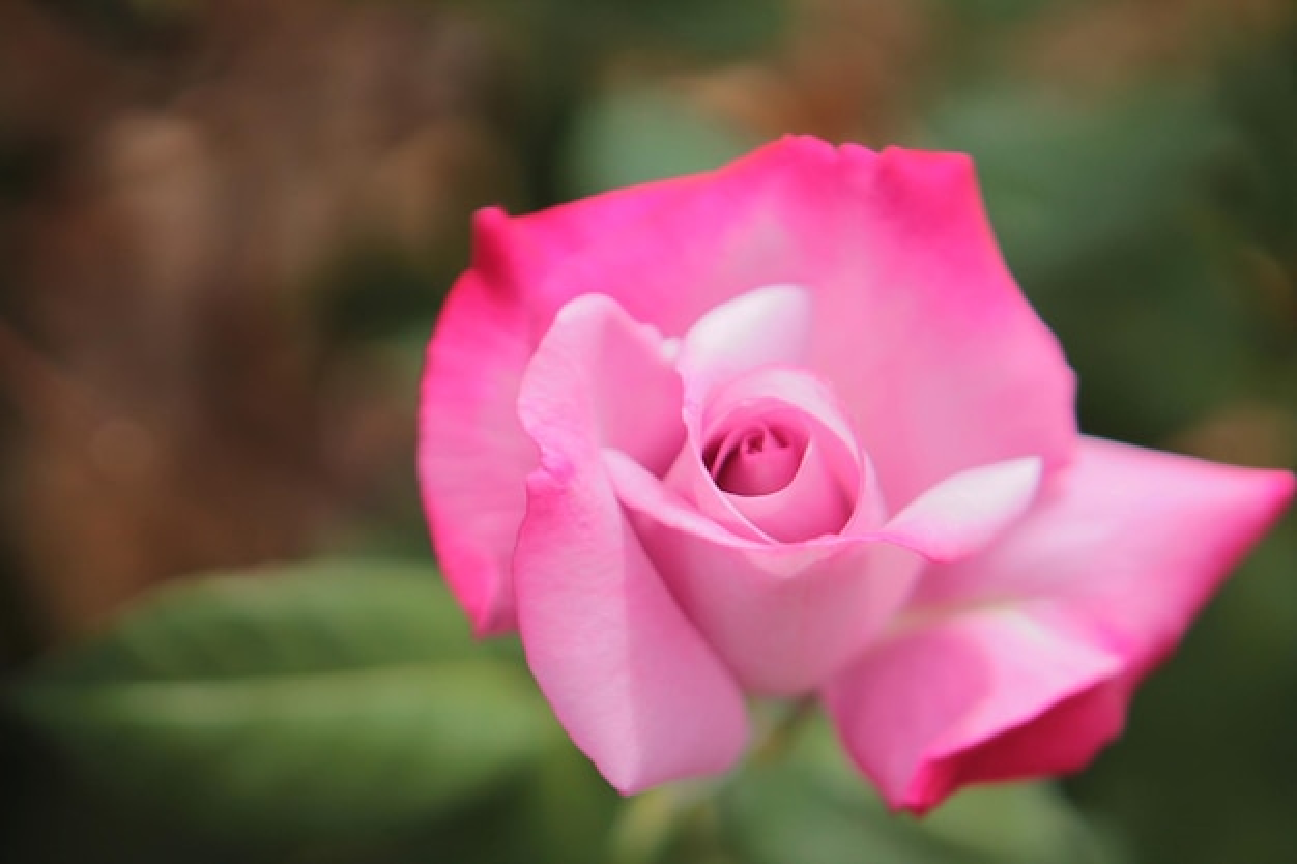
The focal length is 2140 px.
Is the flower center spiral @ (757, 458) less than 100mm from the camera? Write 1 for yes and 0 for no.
0

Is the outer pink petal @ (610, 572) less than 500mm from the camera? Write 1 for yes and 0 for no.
1

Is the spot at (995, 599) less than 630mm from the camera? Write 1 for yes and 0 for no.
1

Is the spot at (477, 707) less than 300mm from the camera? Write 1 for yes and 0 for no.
0

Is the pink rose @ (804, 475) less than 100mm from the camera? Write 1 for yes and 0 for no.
0

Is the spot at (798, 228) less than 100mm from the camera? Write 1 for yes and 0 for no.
0

